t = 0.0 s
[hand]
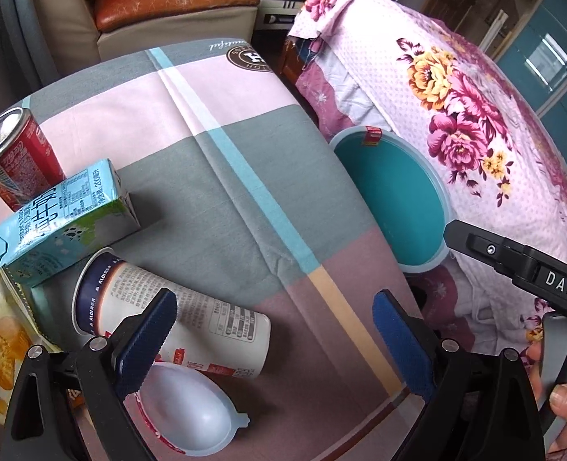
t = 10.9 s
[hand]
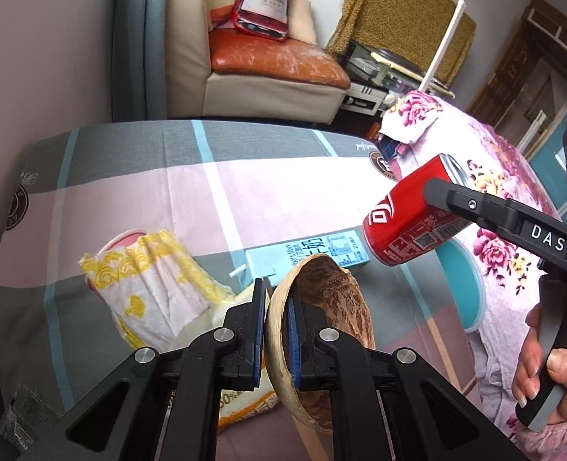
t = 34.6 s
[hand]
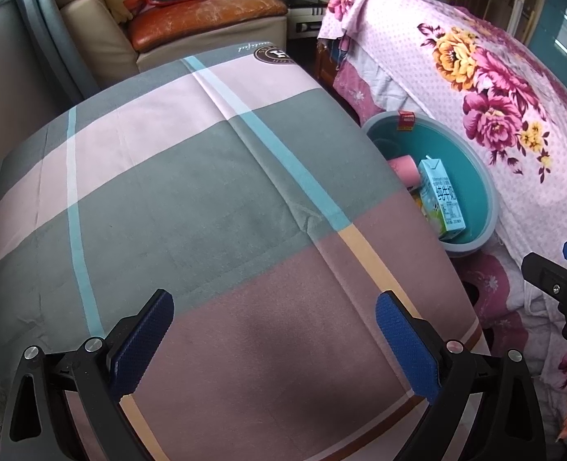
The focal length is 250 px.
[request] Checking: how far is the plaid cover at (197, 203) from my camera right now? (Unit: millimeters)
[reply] 195 mm
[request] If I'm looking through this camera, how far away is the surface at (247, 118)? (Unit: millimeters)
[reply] 239 mm
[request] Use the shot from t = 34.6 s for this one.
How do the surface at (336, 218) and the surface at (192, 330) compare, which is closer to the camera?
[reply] the surface at (192, 330)
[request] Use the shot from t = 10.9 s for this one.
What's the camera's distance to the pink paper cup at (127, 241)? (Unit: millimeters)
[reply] 161 mm
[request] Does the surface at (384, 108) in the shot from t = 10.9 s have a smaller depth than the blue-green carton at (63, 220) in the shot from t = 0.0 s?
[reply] nope
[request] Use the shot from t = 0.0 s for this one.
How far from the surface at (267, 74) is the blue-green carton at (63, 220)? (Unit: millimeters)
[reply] 276 mm
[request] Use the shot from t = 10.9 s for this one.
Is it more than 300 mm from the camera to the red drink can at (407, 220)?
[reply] nope
